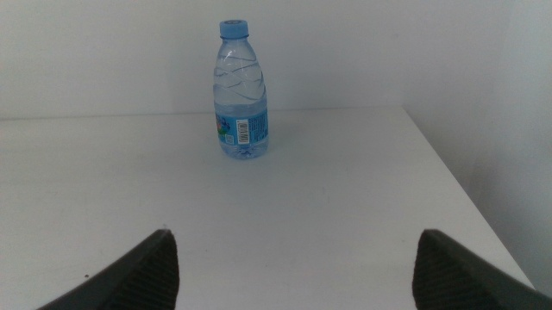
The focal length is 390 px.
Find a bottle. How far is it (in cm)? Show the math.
Pixel: (238, 87)
Edges: (231, 21), (247, 157)
Apparent size = sqrt((247 - 231)^2 + (157 - 21)^2) = 137 px
Physical size ≈ 16.6 cm
Depth = focal length * physical size / apparent size = 390 * 16.6 / 137 = 47.3 cm
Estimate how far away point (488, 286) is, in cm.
8.3
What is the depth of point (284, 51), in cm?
59.1
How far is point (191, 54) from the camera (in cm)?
59.0
